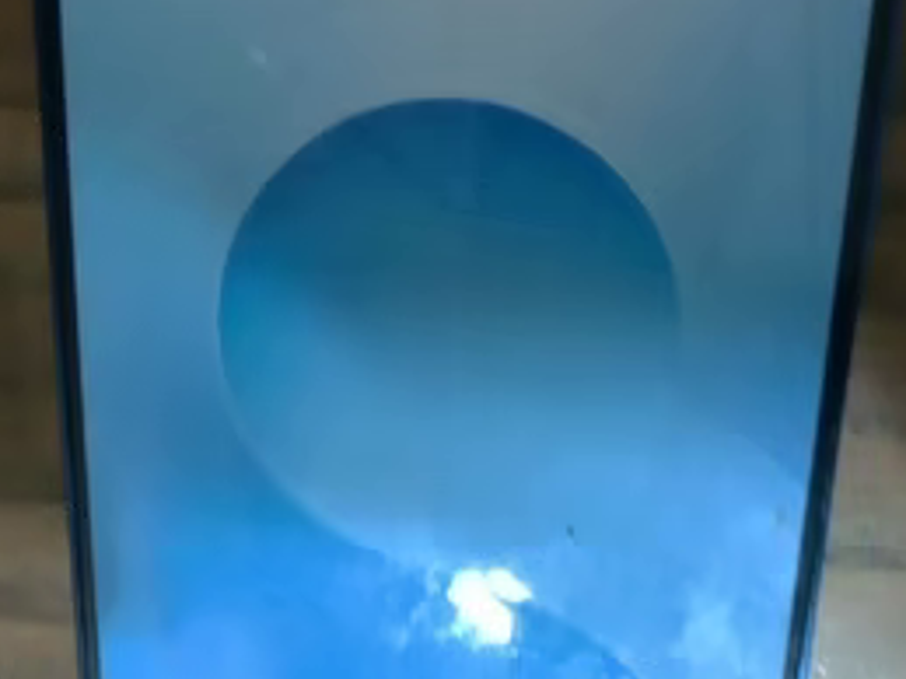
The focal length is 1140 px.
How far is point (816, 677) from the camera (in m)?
0.125
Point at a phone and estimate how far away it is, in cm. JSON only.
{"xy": [470, 5], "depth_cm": 9.6}
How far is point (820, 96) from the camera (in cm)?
9.9
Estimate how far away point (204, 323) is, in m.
0.104
